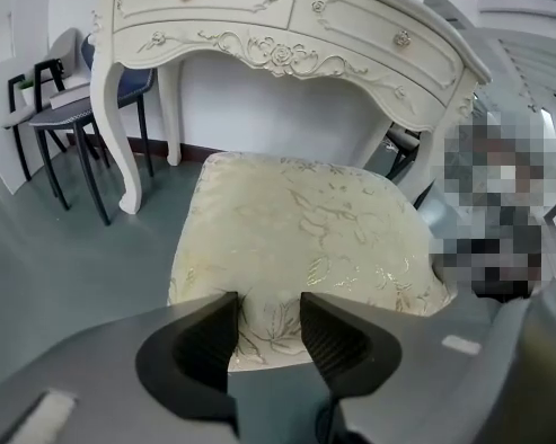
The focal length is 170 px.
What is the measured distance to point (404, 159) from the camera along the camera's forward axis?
27.46 inches

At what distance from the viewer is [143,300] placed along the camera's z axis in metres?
0.398

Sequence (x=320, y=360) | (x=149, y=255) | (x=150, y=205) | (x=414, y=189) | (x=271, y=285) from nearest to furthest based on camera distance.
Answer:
(x=320, y=360)
(x=271, y=285)
(x=414, y=189)
(x=149, y=255)
(x=150, y=205)

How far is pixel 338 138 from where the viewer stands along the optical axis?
2.469ft

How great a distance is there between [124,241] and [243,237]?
63.9 cm

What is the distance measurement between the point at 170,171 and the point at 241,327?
35.79 inches

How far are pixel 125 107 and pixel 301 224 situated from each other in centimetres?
109.6

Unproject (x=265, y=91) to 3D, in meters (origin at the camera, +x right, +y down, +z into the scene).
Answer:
(-0.047, -0.552, 0.607)

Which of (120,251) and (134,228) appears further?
(134,228)

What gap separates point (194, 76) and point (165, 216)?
619 millimetres

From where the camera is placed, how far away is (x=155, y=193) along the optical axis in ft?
2.131

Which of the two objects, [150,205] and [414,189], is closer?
[414,189]

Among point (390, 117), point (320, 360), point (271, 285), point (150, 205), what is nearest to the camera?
point (320, 360)

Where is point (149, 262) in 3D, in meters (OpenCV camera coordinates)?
(-0.424, 0.138, 0.473)

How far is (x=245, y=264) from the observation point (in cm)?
10.9

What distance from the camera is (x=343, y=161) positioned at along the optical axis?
33.49 inches

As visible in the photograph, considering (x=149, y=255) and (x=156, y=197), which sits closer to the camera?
(x=149, y=255)

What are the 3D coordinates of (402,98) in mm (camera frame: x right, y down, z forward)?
(258, -249, 257)

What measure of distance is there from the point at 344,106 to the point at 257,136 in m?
0.426

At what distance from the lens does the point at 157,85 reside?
52.0 cm

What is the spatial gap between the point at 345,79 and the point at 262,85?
47.7 centimetres

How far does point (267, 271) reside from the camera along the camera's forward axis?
0.110 meters

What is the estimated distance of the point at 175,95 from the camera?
551 mm
